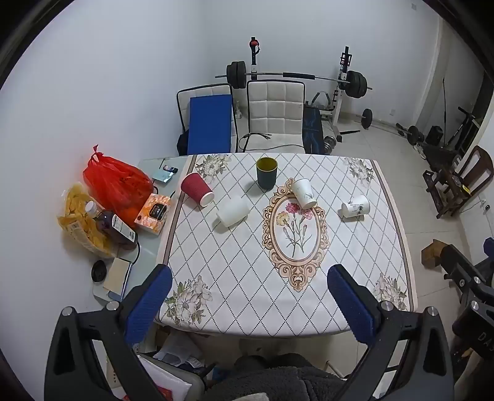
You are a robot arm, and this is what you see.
**Question:** Quick one: tapping the brown bottle at 113,227 to move it nearer the dark green cup at 266,173. right or left side, as seen in the image?
**Answer:** Left

**Question:** Would a gripper moving from the red cup at 197,193 to the brown bottle at 113,227 need to go rightward in the frame?
**Answer:** No

**Question:** Should a centred tool travel towards or away from the right side of the frame to grab the orange box at 154,213?
**Answer:** Away from

